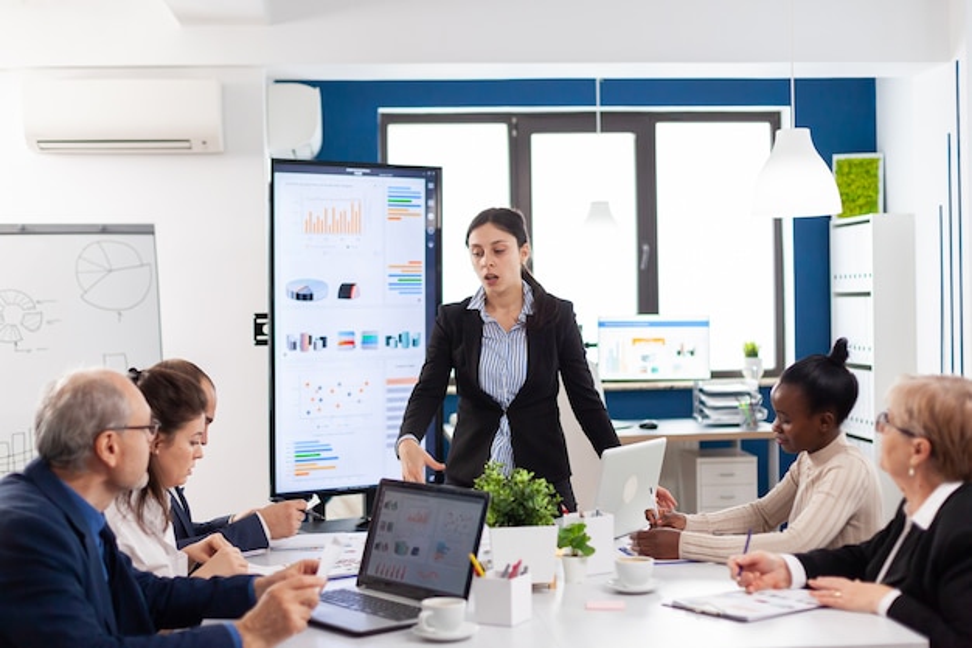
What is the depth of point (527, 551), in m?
2.254
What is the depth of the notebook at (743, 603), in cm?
214.3
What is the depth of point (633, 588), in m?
2.281
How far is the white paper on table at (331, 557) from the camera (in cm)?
224.6
